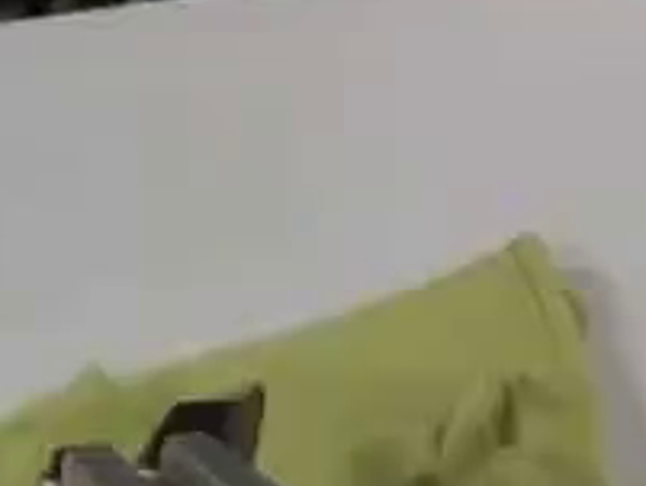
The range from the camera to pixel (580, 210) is 0.398 m.
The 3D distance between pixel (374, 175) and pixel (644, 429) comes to 0.176 m.
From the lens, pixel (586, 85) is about 0.480 m away.
